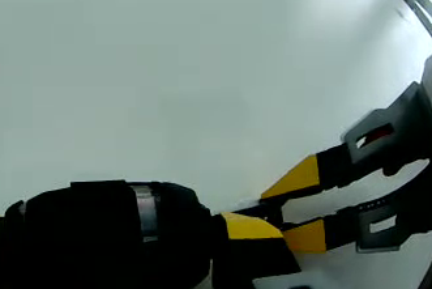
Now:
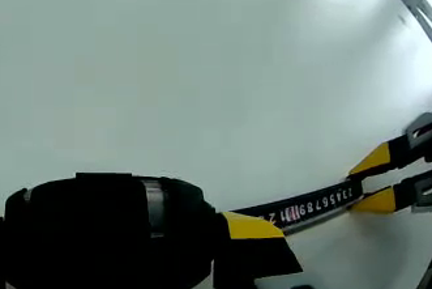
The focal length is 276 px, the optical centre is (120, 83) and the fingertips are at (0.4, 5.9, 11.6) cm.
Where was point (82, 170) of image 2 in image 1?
[77, 179]
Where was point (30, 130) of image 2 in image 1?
[29, 140]
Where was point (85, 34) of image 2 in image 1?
[83, 43]
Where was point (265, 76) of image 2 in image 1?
[265, 79]
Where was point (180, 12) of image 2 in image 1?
[178, 17]
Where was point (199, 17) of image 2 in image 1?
[197, 21]
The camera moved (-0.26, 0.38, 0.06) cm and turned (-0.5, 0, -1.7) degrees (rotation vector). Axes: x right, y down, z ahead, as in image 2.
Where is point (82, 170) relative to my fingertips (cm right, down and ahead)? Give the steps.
Same point in image 1: (77, 179)
Lens distortion: small
With the camera's turn undone = (77, 179) rotated by (0.5, 0, 1.7) degrees = (74, 175)
Shift in x = 74 - 82 = -8 px, too small to triangulate
Depth by eye ≈ 16.5 cm
Right of the camera ≈ -2.4 cm
Down from the camera ≈ 5.4 cm
Offset = (right, down, depth) - fingertips = (-2.4, 5.4, 16.5) - (0.4, 5.9, 11.6) = (-2.8, -0.5, 4.9) cm
Between the fingers? no
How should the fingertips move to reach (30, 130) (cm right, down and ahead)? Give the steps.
Same point in image 1: (29, 140)
Lens distortion: small
With the camera's turn undone = (29, 140) rotated by (0.5, 0, 1.7) degrees = (28, 135)
Shift in y = 135 - 130 = 5 px, too small to triangulate
Depth by eye ≈ 17.5 cm
Right of the camera ≈ -6.0 cm
Down from the camera ≈ 3.1 cm
Offset = (right, down, depth) - fingertips = (-6.0, 3.1, 17.5) - (0.4, 5.9, 11.6) = (-6.4, -2.8, 5.9) cm
Between the fingers? no
